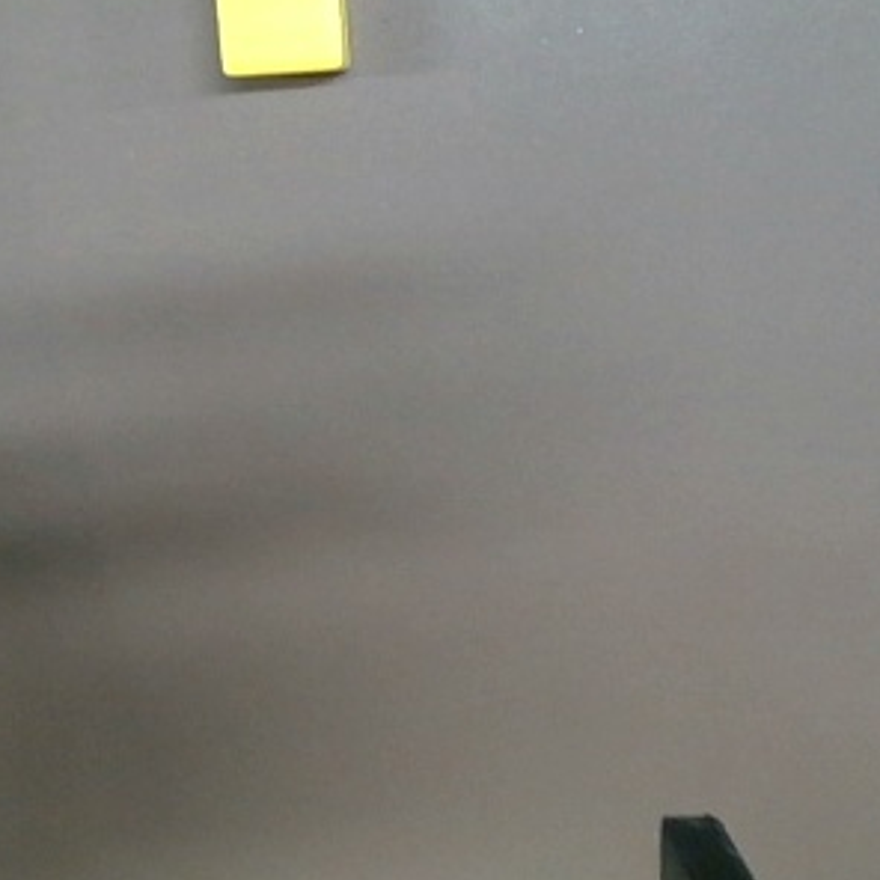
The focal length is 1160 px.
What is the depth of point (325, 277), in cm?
53.4
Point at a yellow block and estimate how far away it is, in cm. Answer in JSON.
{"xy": [280, 10], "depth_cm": 47.0}
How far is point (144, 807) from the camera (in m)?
0.62
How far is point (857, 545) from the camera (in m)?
0.57
